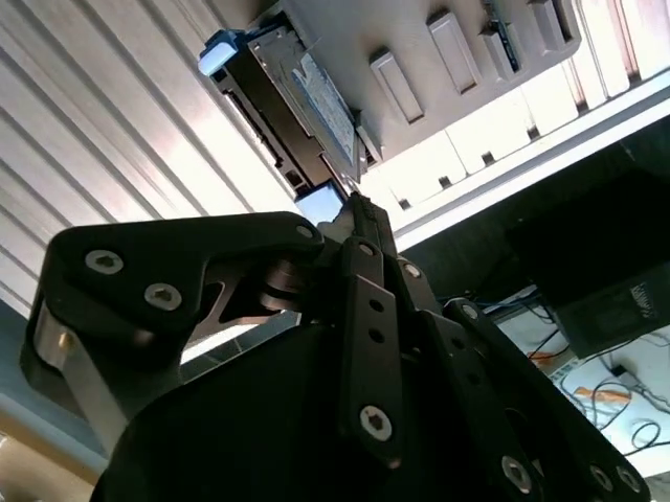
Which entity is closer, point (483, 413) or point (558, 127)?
point (483, 413)

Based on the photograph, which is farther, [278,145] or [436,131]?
[436,131]

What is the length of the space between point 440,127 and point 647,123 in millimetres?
163

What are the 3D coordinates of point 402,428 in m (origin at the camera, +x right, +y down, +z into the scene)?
(0.011, 0.029, 0.066)

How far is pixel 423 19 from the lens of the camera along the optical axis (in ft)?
0.94

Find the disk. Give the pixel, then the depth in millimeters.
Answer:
[298, 99], 191 millimeters

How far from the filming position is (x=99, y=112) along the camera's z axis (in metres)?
0.33

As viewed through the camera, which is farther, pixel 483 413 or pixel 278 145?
pixel 278 145

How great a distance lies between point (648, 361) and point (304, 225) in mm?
1720

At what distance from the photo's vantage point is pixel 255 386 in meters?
0.07

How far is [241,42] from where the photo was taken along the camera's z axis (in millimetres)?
169

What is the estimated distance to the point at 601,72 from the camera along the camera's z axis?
0.31m

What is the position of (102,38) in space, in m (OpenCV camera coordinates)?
(-0.172, -0.156, 0.304)

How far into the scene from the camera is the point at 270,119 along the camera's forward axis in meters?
0.18

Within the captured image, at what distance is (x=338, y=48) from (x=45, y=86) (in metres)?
0.23

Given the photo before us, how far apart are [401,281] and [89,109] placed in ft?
1.08

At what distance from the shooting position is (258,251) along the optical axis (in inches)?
3.88

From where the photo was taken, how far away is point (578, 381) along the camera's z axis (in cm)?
144.2
